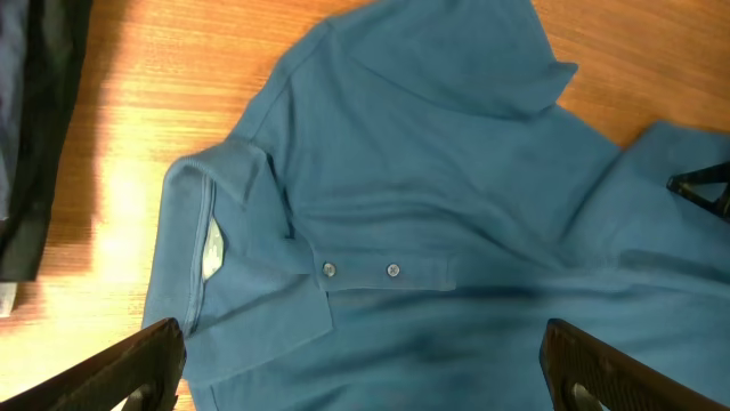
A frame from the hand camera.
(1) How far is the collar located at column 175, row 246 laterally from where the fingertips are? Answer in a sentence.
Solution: The left/right displacement of the collar relative to the tool tip is 0.151m left.
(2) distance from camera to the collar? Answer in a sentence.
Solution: The z-distance from the camera to the collar is 0.293m.
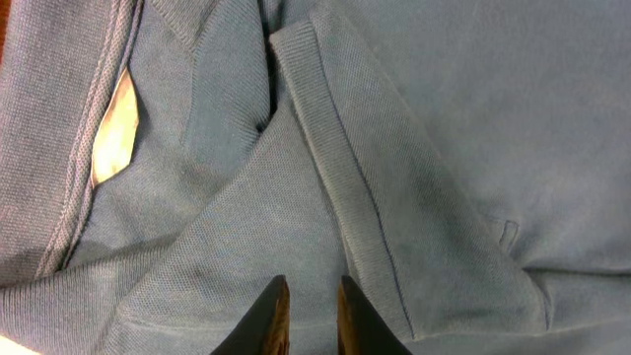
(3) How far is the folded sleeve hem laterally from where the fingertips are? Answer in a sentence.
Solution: The left/right displacement of the folded sleeve hem relative to the tool tip is 0.010m right.
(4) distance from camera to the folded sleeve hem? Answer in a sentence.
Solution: The z-distance from the camera to the folded sleeve hem is 0.149m.
